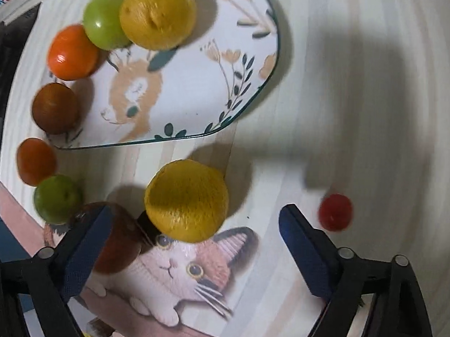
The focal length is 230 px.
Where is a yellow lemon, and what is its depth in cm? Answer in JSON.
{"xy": [187, 195], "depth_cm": 13.1}
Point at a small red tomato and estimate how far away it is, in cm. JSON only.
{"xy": [336, 209], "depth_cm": 12.3}
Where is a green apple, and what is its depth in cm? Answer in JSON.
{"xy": [58, 198], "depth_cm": 19.3}
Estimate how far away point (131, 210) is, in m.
0.203
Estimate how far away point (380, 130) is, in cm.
12.8
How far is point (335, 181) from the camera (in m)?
0.140
